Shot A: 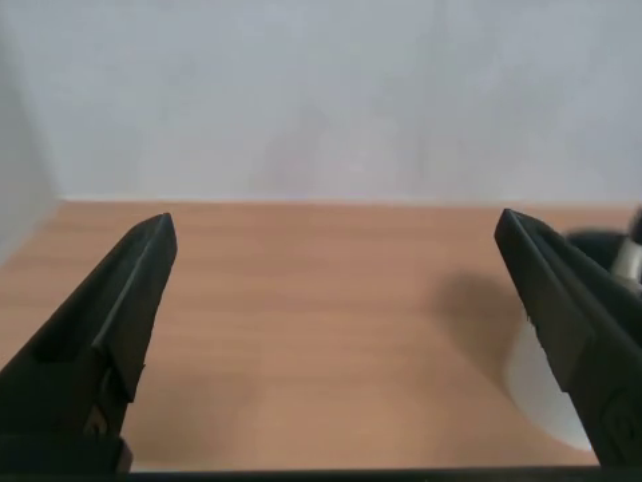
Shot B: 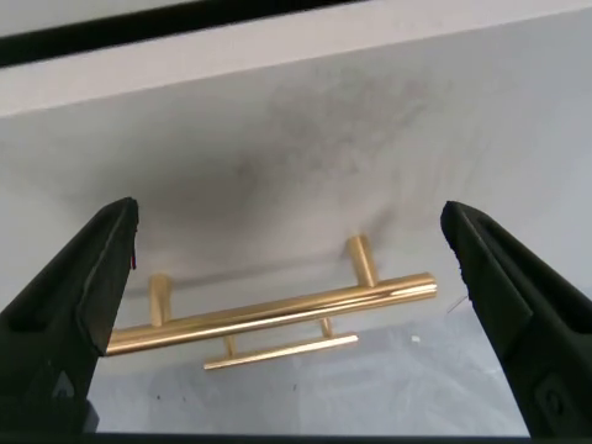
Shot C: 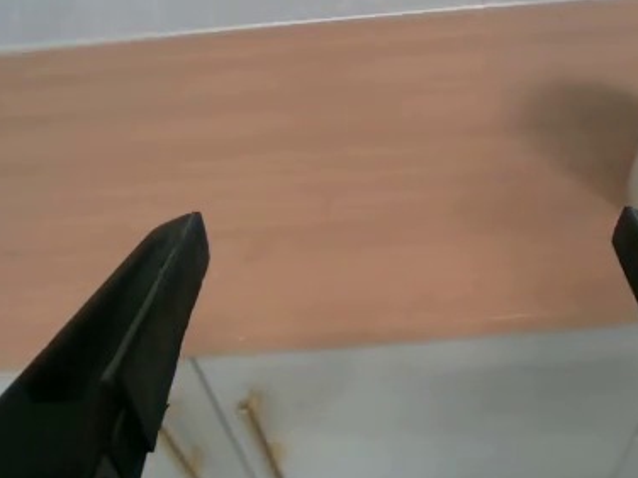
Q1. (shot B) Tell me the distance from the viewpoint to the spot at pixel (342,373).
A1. Around 60.2 centimeters.

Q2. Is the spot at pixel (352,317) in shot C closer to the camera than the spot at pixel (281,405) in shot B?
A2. Yes.

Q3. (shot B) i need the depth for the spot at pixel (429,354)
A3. Around 61.2 centimeters.

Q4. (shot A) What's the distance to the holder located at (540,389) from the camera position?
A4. Around 50.7 centimeters.

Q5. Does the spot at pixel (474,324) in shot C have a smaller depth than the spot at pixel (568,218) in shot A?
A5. Yes.

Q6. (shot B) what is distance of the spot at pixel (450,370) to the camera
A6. Around 60.3 centimeters.

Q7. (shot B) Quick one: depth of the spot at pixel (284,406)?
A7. Around 58.4 centimeters.

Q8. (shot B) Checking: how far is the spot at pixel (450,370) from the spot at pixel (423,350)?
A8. Around 4.4 centimeters.

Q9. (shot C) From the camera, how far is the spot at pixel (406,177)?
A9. Around 55.4 centimeters.

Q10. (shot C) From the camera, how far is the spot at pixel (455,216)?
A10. Around 50.3 centimeters.

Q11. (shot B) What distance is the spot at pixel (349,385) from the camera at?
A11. Around 60.1 centimeters.

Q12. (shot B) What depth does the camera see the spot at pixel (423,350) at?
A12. Around 61.5 centimeters.

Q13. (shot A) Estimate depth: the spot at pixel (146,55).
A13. Around 80.1 centimeters.

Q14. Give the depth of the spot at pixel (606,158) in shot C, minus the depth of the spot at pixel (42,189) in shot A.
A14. -36.9 centimeters.

